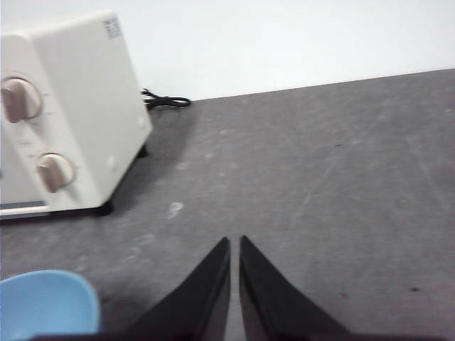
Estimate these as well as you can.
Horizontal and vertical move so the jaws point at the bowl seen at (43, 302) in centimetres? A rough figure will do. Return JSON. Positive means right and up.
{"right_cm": -14, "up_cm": -10}
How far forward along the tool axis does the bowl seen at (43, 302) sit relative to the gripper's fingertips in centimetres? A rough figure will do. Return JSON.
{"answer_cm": 8}
